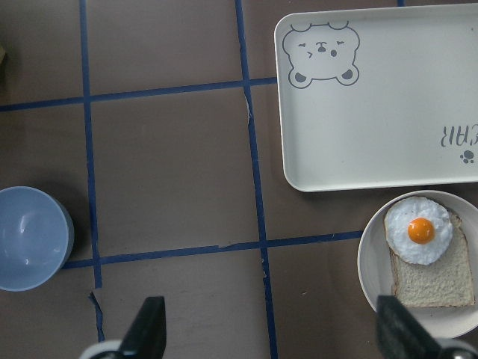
If the image were rotated by four quarter turns, would the egg seen at (419, 228) sit on the left or right?
=> right
Could a small leftward step, from the camera's view, help line the gripper up with the egg seen at (419, 228)?
=> no
